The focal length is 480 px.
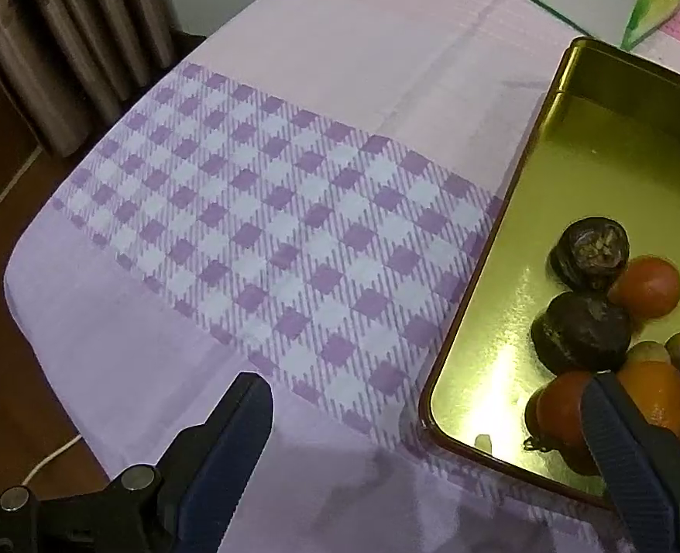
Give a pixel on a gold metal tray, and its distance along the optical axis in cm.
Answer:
[677, 88], 21.2 cm

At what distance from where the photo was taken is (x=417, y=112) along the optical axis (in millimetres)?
266

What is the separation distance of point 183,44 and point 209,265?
3.450 feet

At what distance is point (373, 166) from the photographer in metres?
0.252

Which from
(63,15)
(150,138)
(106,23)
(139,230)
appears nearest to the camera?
(139,230)

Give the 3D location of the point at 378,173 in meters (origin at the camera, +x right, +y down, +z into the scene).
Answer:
(0.020, -0.055, 0.250)

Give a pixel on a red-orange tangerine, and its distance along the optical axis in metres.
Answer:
(647, 284), 0.180 metres

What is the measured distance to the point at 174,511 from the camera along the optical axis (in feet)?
0.234

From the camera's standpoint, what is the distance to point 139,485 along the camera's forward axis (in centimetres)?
7.7

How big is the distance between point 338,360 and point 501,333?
0.074 metres

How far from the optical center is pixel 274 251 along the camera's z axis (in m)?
0.237

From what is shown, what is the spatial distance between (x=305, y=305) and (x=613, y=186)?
179 millimetres

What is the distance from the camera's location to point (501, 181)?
0.789 feet

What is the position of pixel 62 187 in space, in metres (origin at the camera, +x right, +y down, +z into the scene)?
(-0.188, -0.055, 0.275)

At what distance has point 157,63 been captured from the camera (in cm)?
103.8

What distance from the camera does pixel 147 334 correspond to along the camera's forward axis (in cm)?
22.6

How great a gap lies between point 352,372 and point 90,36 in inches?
39.26

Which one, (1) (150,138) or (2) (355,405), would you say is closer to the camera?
(2) (355,405)

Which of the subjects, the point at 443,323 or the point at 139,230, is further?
the point at 139,230
